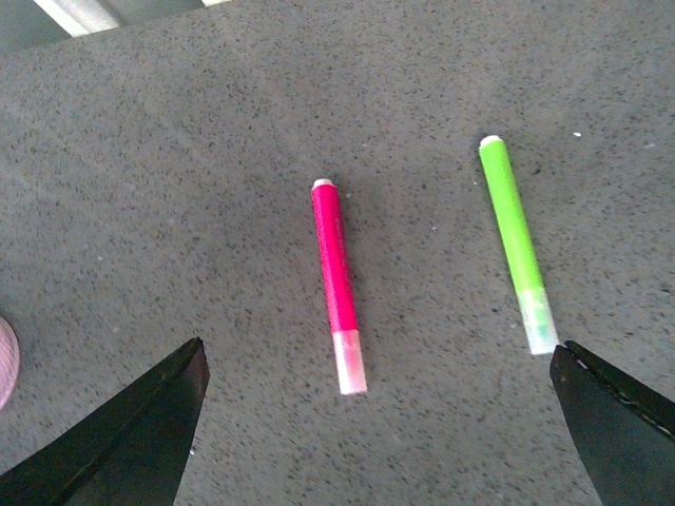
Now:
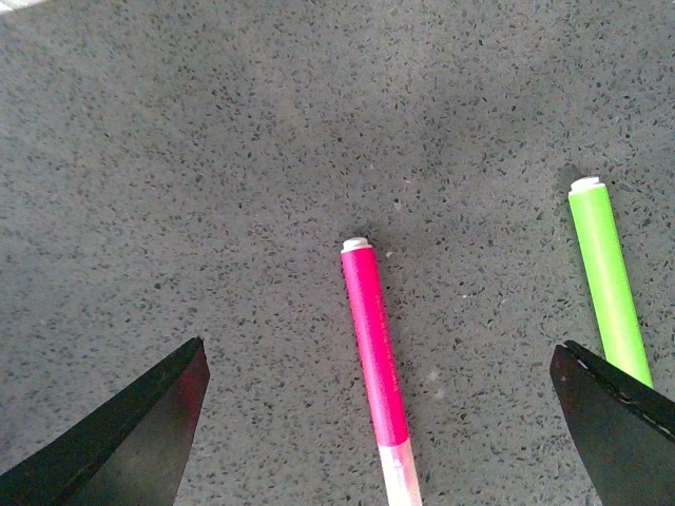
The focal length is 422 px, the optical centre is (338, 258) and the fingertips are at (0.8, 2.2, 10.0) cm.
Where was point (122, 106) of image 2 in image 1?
[160, 96]
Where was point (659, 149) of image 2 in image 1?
[544, 122]
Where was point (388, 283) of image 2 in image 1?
[347, 215]
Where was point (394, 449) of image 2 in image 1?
[344, 333]
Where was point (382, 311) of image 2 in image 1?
[340, 231]
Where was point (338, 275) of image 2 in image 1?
[310, 211]
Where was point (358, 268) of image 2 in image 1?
[322, 198]
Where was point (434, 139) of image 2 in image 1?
[384, 116]
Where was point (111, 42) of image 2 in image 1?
[157, 53]
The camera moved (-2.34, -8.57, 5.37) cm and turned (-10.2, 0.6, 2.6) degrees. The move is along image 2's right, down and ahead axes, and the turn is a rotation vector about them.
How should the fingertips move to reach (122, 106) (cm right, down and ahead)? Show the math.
Same point in image 1: (160, 96)
Lens distortion: small
Without the rotation = (160, 96) rotated by (10.2, -0.6, -2.6) degrees = (129, 11)
Shift in y = 11 - 106 = -95 px
Pixels from centre = 11 - 258 = -247 px
Depth = (focal length * move down - pixels from centre * move ahead) / shift = (422 * (-8.57) - (-247) * 5.37) / (-95) = (-3616.54 - (-1326.39)) / (-95) = -2290.15 / (-95) = 24.1 cm
Right of the camera ~ -12.5 cm
Down from the camera ~ -8.8 cm
Offset = (right, down, depth) - fingertips = (-12.5, -8.8, 24.1) - (0.8, 2.2, 10.0) = (-13.3, -11.0, 14.1) cm
Between the fingers? no
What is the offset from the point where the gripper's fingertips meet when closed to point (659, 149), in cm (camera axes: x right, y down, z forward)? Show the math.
Same point in image 1: (544, 122)
Lens distortion: small
Without the rotation = (544, 122) rotated by (10.2, -0.6, -2.6) degrees = (546, 24)
Shift in y = 24 - 149 = -125 px
Pixels from centre = 24 - 258 = -234 px
Depth = (focal length * move down - pixels from centre * move ahead) / shift = (422 * (-8.57) - (-234) * 5.37) / (-125) = (-3616.54 - (-1256.58)) / (-125) = -2359.96 / (-125) = 18.9 cm
Right of the camera ~ 14.6 cm
Down from the camera ~ -5.0 cm
Offset = (right, down, depth) - fingertips = (14.6, -5.0, 18.9) - (0.8, 2.2, 10.0) = (13.8, -7.2, 8.9) cm
Between the fingers? no
